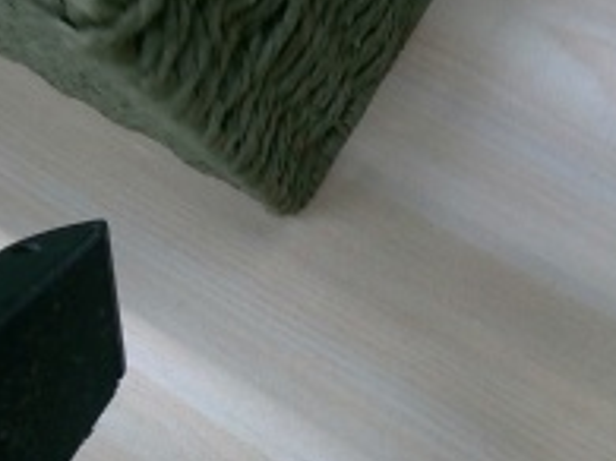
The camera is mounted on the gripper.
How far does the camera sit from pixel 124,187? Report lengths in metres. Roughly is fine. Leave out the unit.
0.23

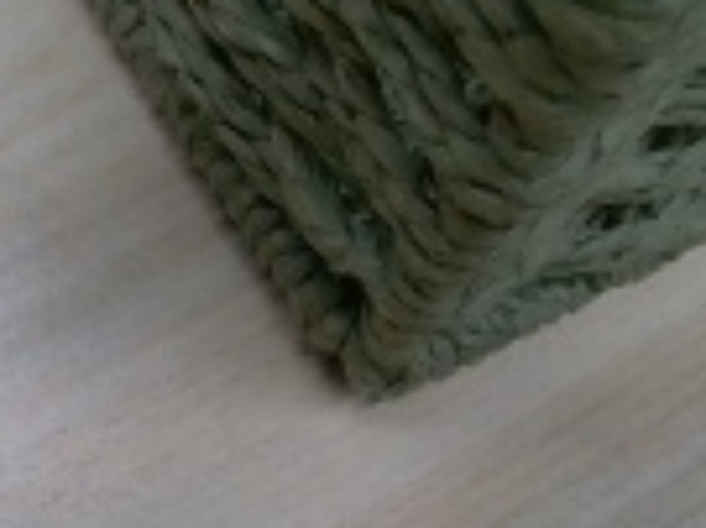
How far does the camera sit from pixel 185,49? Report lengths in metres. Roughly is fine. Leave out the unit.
0.12

